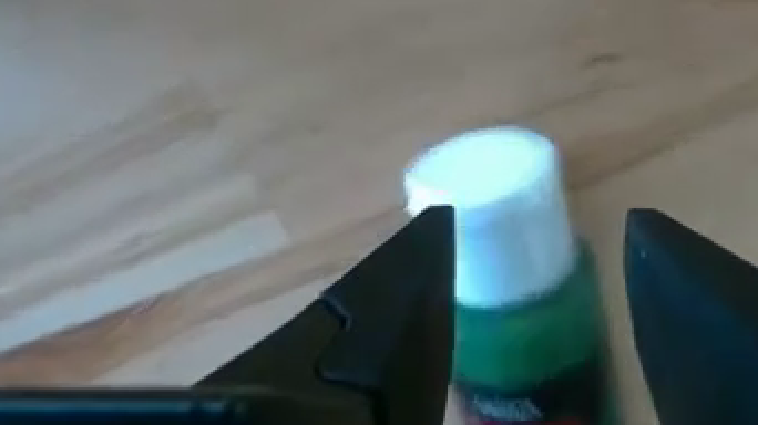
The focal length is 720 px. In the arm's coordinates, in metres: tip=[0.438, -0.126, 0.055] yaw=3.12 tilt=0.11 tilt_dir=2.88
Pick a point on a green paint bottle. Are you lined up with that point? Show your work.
Green paint bottle: pixel (521, 344)
Where the gripper would land: (519, 195)
Error right in the image: about 0.000 m
Error up in the image: about -0.026 m
Image right, in the arm's axes = (cos(yaw), sin(yaw)) = (cos(3.12), sin(3.12)) = (-1.000, 0.022)
Image up, in the arm's axes = (-sin(yaw), cos(yaw)) = (-0.022, -1.000)
Move = error right * image right + error up * image up = 0.000 * (-1.000, 0.022) + (-0.026) * (-0.022, -1.000) = (0.001, 0.026) m
Goal = tip + move = (0.438, -0.126) + (0.001, 0.026) = (0.439, -0.100) m
Length of the move = sqrt(0.001^2 + 0.026^2) = 0.026 m
Lined up (within 0.02 m)? 0.026 >= 0.02, so no
